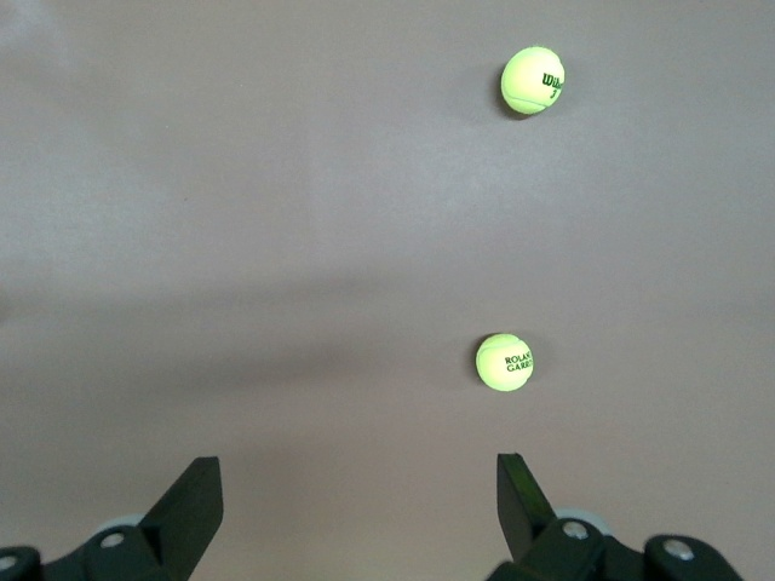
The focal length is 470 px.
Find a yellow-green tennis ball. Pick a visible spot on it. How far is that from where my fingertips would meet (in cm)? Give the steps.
Where the fingertips would meet: at (359, 463), depth ≈ 16.4 cm
Yellow-green tennis ball: at (534, 73), depth ≈ 48.6 cm
Ahead = object depth − fingertip depth = 48.6 − 16.4 = 32.2 cm
Right of the fingertips ≈ 16.1 cm
Down from the fingertips ≈ -28.9 cm
Distance = √(ahead² + right² + down²) = √(32.2² + 16.1² + (-28.9)²) = 46.2 cm
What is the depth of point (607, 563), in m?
0.098
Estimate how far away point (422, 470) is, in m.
0.626
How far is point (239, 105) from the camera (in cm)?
55.6
